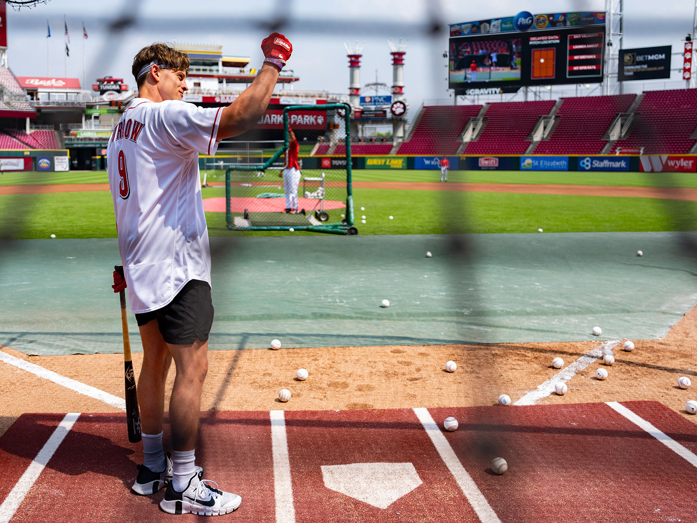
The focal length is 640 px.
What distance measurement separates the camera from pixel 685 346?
5.15m

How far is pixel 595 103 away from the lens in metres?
9.49

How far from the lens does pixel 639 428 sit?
353 cm

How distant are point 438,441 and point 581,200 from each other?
17.9 metres

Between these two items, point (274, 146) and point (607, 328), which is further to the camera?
point (274, 146)

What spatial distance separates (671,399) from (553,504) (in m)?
1.66

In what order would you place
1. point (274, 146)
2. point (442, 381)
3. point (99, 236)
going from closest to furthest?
point (442, 381) → point (99, 236) → point (274, 146)

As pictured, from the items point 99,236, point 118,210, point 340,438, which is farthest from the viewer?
point 99,236

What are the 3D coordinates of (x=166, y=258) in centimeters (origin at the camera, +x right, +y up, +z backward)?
(-73, 1, -253)

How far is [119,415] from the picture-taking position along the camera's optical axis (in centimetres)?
358

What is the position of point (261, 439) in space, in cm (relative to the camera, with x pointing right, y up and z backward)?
(-45, -93, -331)

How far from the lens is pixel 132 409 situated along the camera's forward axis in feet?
10.2

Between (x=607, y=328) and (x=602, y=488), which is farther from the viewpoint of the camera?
(x=607, y=328)

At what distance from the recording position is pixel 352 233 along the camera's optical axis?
11737 mm

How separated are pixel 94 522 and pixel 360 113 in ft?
152

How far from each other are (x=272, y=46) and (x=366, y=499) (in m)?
1.88

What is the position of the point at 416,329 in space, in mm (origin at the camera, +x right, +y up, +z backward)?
(569, -574, -5464)

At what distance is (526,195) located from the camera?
72.1 ft

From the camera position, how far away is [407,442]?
130 inches

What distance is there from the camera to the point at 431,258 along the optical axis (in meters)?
9.14

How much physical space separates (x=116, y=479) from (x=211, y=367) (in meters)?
1.55

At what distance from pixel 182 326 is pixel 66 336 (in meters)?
3.06

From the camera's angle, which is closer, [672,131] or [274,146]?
[672,131]
